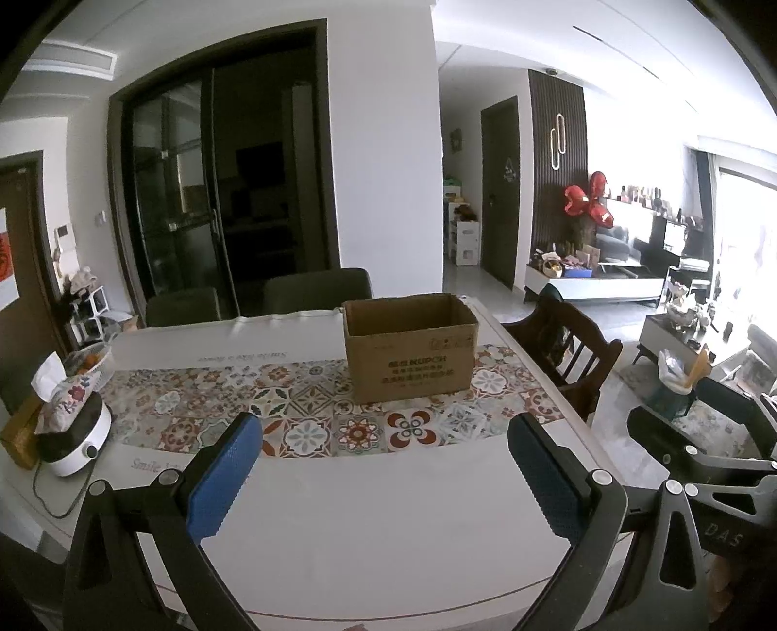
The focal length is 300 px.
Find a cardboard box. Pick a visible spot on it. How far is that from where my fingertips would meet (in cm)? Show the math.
Where the fingertips would meet: at (384, 408), depth ≈ 13.1 cm
Cardboard box: at (409, 347), depth ≈ 49.4 cm
Ahead = object depth − fingertip depth = 49.4 − 13.1 = 36.3 cm
Right of the fingertips ≈ 4.1 cm
Down from the fingertips ≈ -0.6 cm
Straight-line distance = √(ahead² + right² + down²) = √(36.3² + 4.1² + (-0.6)²) = 36.5 cm
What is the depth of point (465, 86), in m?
2.490
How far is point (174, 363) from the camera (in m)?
0.691
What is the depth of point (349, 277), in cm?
96.8
